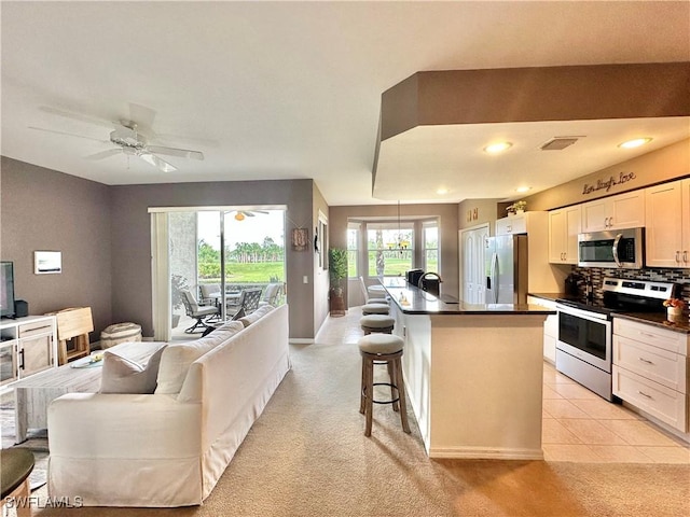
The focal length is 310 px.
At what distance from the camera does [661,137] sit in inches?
95.6

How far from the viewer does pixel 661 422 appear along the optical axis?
2541 mm

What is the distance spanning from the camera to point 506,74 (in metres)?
2.03

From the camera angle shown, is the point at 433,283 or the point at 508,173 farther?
the point at 433,283

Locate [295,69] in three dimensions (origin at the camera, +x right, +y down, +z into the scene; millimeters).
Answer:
(-324, -1250, 2070)

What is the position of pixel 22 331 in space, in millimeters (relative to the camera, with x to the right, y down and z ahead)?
(-3591, 809, 3484)

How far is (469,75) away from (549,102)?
1.78 ft

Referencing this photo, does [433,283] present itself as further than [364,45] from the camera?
Yes

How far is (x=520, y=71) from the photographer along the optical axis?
79.7 inches

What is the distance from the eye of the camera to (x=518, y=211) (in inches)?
188

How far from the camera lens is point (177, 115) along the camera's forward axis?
8.97 ft

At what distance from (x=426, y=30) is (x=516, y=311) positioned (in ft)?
5.99

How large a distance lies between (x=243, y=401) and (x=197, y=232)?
13.4ft

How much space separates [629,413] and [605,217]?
193 centimetres

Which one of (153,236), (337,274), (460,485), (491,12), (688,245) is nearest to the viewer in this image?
(491,12)

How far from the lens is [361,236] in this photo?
338 inches

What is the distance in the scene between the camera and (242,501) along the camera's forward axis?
181 centimetres

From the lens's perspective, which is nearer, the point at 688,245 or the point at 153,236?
the point at 688,245

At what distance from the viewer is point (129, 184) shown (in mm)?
5320

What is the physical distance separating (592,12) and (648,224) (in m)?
2.22

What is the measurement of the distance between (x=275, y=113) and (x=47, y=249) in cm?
396

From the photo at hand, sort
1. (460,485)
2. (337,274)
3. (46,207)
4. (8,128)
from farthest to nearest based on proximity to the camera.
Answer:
(337,274), (46,207), (8,128), (460,485)

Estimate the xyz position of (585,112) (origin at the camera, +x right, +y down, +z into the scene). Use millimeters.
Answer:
(1559, -945, 2027)
